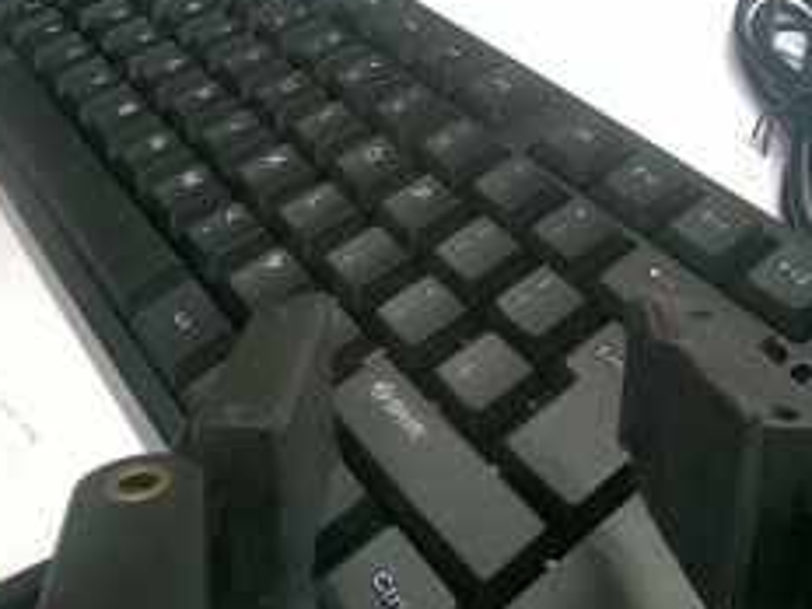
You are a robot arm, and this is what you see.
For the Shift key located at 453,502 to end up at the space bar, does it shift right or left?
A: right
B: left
B

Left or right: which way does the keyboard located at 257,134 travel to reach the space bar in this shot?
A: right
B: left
B

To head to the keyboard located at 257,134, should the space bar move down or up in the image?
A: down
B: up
B

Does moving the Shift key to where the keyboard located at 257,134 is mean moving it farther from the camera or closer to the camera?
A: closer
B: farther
B

